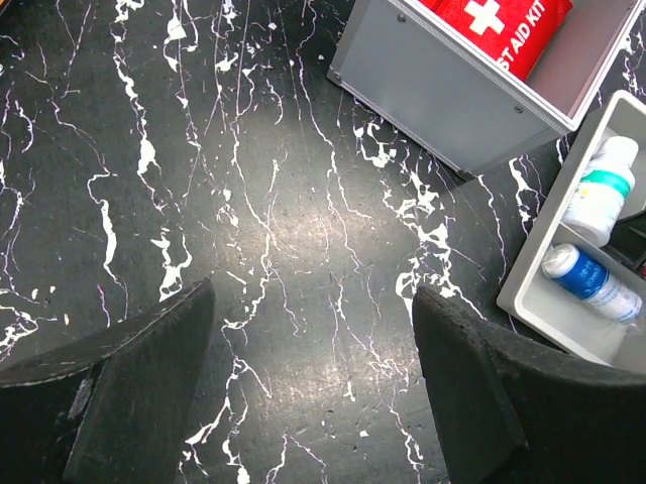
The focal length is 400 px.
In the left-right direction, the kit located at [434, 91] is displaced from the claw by 0.08 m to the right.
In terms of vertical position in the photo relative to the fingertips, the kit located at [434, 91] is further up.
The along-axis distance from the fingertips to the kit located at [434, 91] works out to 0.18 m.
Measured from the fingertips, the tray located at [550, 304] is 0.30 m away.
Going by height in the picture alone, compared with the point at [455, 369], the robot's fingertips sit higher.
